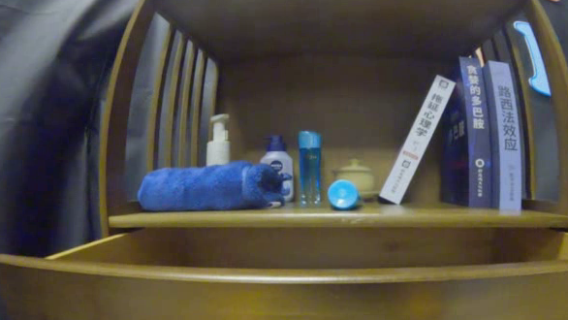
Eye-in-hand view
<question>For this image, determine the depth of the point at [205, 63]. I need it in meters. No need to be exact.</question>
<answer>0.61 m.</answer>
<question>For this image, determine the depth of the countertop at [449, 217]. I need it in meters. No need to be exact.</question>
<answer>0.27 m.</answer>
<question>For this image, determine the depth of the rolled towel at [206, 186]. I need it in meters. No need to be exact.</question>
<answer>0.37 m.</answer>
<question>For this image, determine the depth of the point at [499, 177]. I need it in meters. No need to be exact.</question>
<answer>0.36 m.</answer>
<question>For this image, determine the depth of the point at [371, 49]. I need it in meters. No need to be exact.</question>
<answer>0.63 m.</answer>
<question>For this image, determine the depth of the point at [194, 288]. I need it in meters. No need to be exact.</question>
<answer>0.14 m.</answer>
